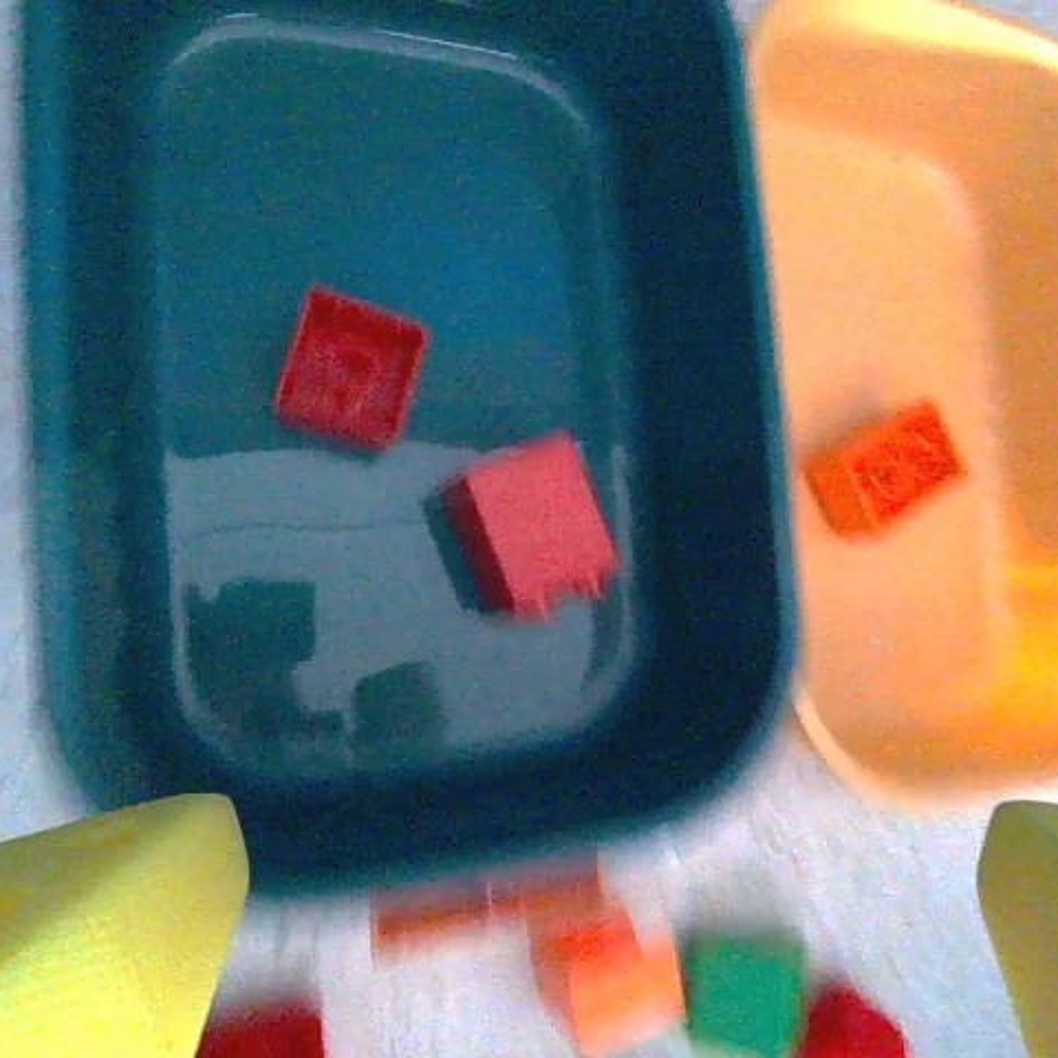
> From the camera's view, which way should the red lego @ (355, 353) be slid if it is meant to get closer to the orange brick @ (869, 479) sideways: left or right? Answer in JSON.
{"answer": "right"}
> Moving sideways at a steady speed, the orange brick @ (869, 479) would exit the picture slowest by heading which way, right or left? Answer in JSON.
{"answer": "left"}
